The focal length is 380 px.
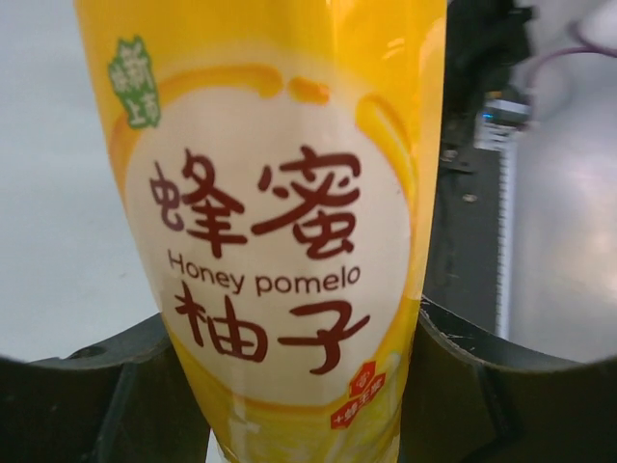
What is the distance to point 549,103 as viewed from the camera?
48.4 cm

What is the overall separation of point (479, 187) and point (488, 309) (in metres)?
0.141

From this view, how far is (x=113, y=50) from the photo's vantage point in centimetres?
5.2

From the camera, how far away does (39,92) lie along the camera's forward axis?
0.438 meters

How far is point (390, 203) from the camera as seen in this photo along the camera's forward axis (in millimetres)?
62

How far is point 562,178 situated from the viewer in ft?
1.500

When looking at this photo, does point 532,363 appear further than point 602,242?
No

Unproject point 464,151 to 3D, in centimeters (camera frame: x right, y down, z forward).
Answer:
(18.3, -9.9, 45.1)

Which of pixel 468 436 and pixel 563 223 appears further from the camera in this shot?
pixel 563 223

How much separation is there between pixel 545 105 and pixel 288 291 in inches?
21.61

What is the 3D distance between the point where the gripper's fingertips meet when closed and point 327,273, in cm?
8.9

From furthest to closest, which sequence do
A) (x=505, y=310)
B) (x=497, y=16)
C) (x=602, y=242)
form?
(x=602, y=242)
(x=505, y=310)
(x=497, y=16)

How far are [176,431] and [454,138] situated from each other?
1.477ft

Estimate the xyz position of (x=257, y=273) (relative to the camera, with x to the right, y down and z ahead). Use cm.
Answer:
(-0.9, 0.6, 6.1)

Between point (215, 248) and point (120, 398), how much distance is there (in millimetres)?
29

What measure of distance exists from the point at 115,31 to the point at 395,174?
0.045 m

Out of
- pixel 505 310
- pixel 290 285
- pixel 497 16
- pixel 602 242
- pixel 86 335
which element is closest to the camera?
pixel 290 285

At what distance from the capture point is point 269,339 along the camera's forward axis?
0.066 meters

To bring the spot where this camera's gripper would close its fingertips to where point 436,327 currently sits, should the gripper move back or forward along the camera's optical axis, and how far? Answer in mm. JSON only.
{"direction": "back", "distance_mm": 59}

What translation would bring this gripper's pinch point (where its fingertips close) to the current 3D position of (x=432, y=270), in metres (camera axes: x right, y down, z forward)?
(0.135, 0.022, 0.266)

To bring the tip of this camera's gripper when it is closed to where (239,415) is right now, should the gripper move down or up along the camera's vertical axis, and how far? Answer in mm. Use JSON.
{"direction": "down", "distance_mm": 21}

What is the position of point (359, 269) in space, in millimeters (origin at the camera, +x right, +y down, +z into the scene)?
(8, 6, 63)

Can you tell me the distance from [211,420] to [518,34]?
1.274 ft

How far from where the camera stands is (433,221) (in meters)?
0.430

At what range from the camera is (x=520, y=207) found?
0.443 metres

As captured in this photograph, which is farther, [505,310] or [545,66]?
[545,66]

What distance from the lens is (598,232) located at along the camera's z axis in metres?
0.443
